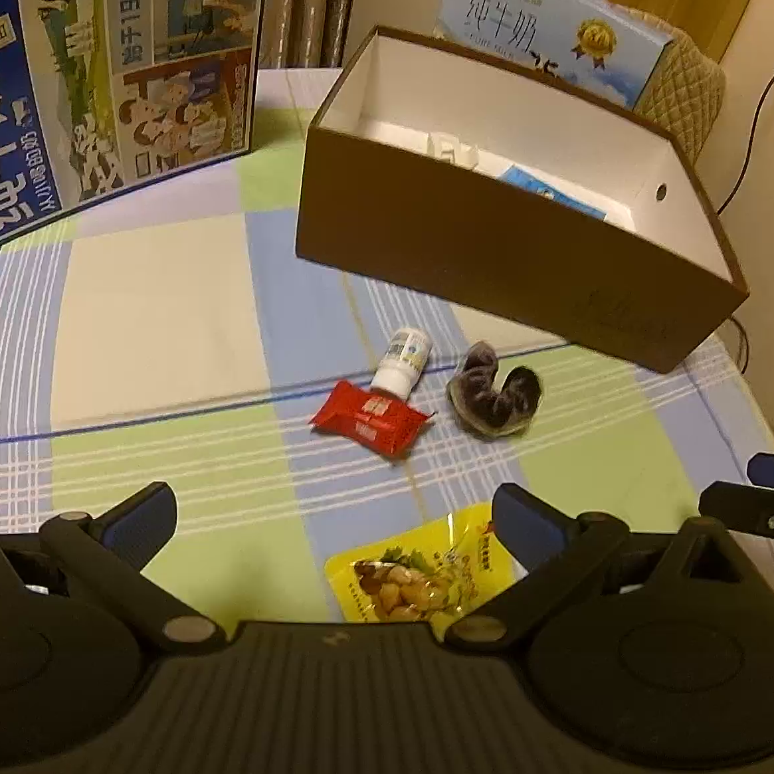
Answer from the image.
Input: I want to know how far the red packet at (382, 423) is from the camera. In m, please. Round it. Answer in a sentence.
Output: The depth of the red packet at (382, 423) is 0.28 m.
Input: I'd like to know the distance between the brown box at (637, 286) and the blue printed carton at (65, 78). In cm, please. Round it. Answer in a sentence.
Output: Measured in 3D, the distance from the brown box at (637, 286) to the blue printed carton at (65, 78) is 42 cm.
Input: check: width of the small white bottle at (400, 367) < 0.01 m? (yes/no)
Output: no
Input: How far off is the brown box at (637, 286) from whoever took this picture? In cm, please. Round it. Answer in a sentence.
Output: The z-distance from the camera to the brown box at (637, 286) is 30 cm.
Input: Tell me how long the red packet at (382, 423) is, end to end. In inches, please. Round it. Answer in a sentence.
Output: Measured along its longest side, the red packet at (382, 423) is about 2 in.
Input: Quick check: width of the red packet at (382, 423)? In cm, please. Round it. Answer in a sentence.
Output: The estimated width of the red packet at (382, 423) is 3 cm.
